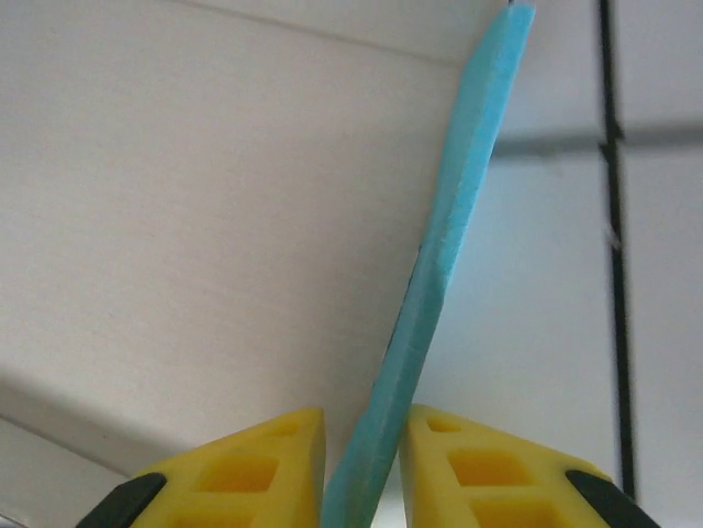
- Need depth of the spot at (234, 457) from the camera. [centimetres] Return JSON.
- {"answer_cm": 7}
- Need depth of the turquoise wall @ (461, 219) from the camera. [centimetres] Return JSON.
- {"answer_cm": 8}
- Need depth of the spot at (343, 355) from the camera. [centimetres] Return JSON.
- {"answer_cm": 11}
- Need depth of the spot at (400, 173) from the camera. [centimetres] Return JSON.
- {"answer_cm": 11}
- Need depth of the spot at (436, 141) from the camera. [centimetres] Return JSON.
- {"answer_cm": 11}
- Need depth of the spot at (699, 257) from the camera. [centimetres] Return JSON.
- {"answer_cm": 10}
